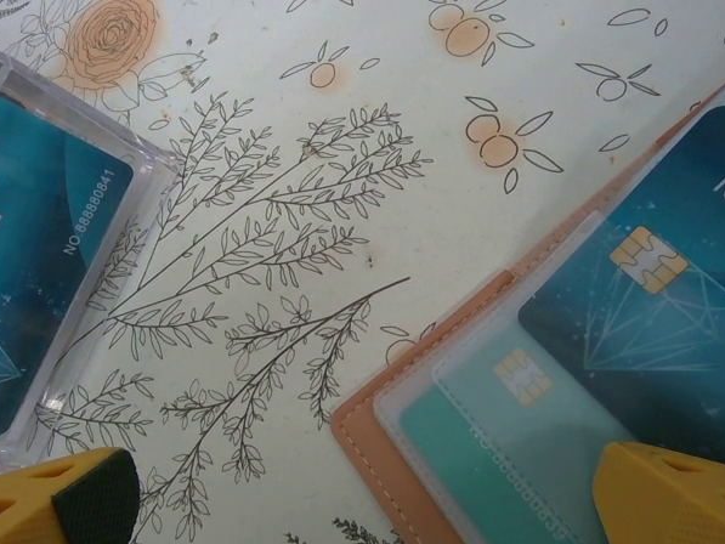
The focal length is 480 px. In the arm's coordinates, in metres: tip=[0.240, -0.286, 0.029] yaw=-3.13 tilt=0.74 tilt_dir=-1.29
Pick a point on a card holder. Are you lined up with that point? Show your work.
Card holder: pixel (391, 457)
Going straight down, the gripper lands at: (386, 461)
Offset right in the image ≈ 0.002 m
Offset up in the image ≈ 0.001 m
Image right, in the arm's axes = (cos(yaw), sin(yaw)) = (cos(-3.13), sin(-3.13)) = (-1.000, -0.012)
Image up, in the arm's axes = (-sin(yaw), cos(yaw)) = (0.012, -1.000)
Move = offset right × image right + offset up × image up = 0.002 × (-1.000, -0.012) + 0.001 × (0.012, -1.000) = (-0.002, -0.001) m
Goal = tip + move = (0.240, -0.286) + (-0.002, -0.001) = (0.238, -0.287) m
Length of the move = √((-0.002)² + (-0.001)²) = 0.002 m
Lined up (within 0.02 m)? 0.002 < 0.02, so yes
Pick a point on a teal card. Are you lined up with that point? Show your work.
Teal card: pixel (496, 449)
Going straight down, the gripper lands at: (386, 461)
Offset right in the image ≈ 0.026 m
Offset up in the image ≈ 0.003 m
Image right, in the arm's axes = (cos(yaw), sin(yaw)) = (cos(-3.13), sin(-3.13)) = (-1.000, -0.012)
Image up, in the arm's axes = (-sin(yaw), cos(yaw)) = (0.012, -1.000)
Move = offset right × image right + offset up × image up = 0.026 × (-1.000, -0.012) + 0.003 × (0.012, -1.000) = (-0.026, -0.003) m
Goal = tip + move = (0.240, -0.286) + (-0.026, -0.003) = (0.214, -0.289) m
Length of the move = √((-0.026)² + (-0.003)²) = 0.026 m
Lined up (within 0.02 m)? 0.026 ≥ 0.02, so no
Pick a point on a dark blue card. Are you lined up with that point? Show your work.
Dark blue card: pixel (663, 302)
Going straight down, the gripper lands at: (386, 461)
Offset right in the image ≈ 0.059 m
Offset up in the image ≈ 0.030 m
Image right, in the arm's axes = (cos(yaw), sin(yaw)) = (cos(-3.13), sin(-3.13)) = (-1.000, -0.012)
Image up, in the arm's axes = (-sin(yaw), cos(yaw)) = (0.012, -1.000)
Move = offset right × image right + offset up × image up = 0.059 × (-1.000, -0.012) + 0.030 × (0.012, -1.000) = (-0.059, -0.031) m
Goal = tip + move = (0.240, -0.286) + (-0.059, -0.031) = (0.181, -0.317) m
Length of the move = √((-0.059)² + (-0.031)²) = 0.067 m
Lined up (within 0.02 m)? 0.067 ≥ 0.02, so no
